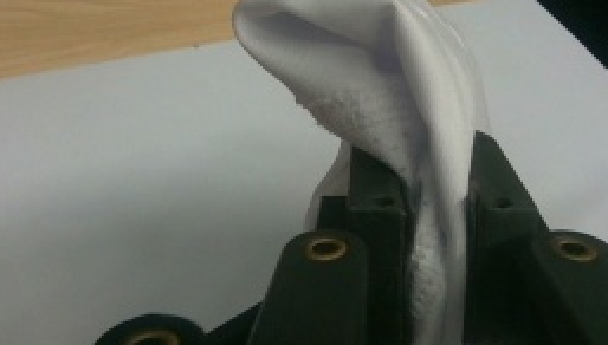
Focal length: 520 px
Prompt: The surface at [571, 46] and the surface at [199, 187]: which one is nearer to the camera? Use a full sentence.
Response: Of the surface at [571, 46] and the surface at [199, 187], the shallower in depth is the surface at [199, 187].

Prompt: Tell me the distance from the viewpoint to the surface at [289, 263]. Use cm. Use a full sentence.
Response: The photo places the surface at [289, 263] at a depth of 7.1 cm.

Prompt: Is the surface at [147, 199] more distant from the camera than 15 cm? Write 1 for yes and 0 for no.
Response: 1

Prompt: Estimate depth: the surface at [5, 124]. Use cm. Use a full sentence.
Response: Seen from the camera, the surface at [5, 124] lies at a depth of 27.6 cm.

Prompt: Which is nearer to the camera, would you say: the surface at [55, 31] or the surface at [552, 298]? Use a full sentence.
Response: Of the surface at [55, 31] and the surface at [552, 298], the shallower in depth is the surface at [552, 298].

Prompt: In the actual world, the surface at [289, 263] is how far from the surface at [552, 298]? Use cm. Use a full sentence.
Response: The straight-line distance between the surface at [289, 263] and the surface at [552, 298] is 3.4 cm.

